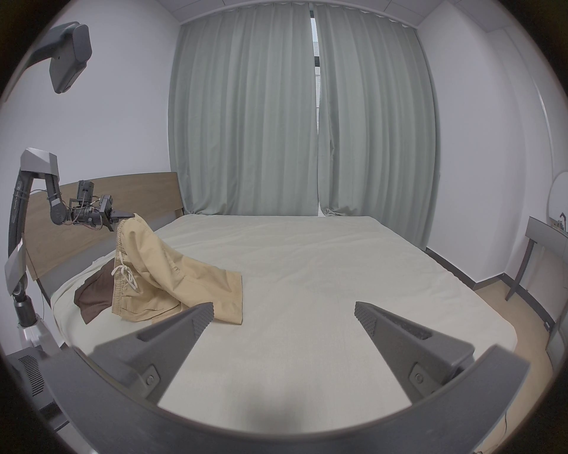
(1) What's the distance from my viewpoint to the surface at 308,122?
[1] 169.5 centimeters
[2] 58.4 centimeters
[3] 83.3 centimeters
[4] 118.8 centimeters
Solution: 4
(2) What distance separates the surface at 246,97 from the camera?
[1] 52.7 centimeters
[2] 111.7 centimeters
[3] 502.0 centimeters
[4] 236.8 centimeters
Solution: 2
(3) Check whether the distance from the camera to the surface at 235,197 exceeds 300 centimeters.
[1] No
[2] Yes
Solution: 1
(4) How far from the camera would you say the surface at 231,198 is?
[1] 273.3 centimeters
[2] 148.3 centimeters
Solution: 2
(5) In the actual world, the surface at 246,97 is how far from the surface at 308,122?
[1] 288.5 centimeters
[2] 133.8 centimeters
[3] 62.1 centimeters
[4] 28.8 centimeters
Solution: 3
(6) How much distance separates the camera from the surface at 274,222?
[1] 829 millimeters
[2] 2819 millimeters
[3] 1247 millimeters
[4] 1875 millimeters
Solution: 3
